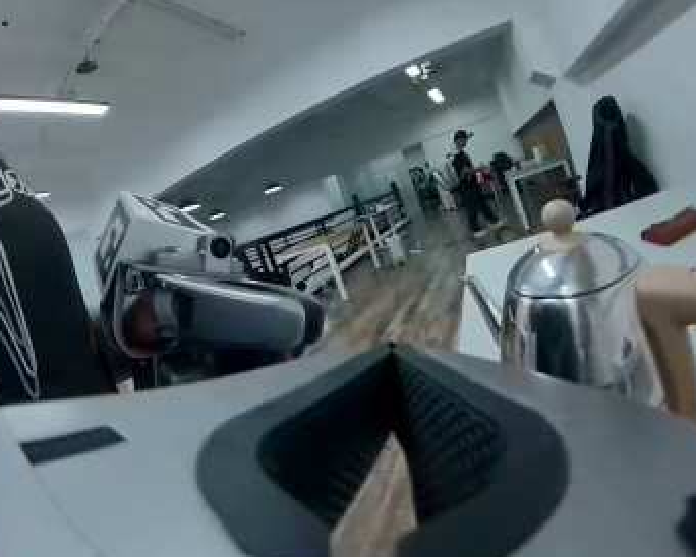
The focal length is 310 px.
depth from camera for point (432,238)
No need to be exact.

502 centimeters

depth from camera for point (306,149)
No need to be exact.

496 centimeters

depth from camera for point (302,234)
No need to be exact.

493 centimeters

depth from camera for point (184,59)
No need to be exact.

326 centimeters

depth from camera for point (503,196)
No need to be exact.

431 centimeters

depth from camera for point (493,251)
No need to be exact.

92 centimeters

